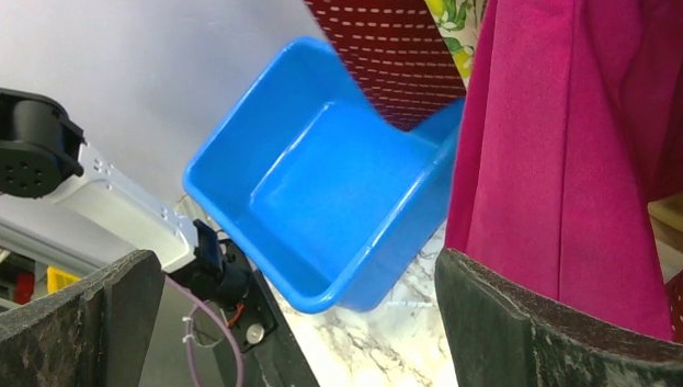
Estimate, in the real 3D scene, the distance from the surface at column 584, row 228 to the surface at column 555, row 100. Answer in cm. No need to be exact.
7 cm
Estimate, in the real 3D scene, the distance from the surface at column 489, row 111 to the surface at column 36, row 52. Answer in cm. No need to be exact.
68 cm
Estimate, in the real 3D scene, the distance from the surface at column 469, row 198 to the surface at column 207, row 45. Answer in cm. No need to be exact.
61 cm
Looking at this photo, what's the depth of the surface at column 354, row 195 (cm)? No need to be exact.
71 cm
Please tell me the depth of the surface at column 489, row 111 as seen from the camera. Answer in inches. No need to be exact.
10 in
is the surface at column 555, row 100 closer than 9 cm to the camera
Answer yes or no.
no
